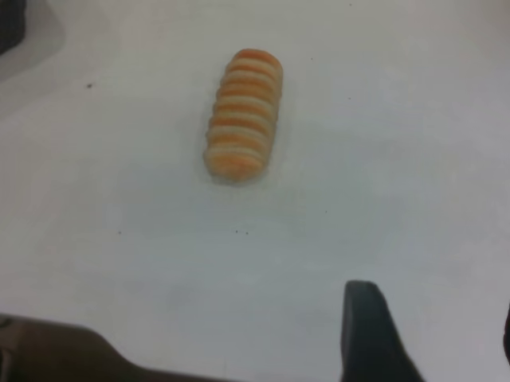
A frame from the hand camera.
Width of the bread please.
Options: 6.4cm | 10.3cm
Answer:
6.4cm
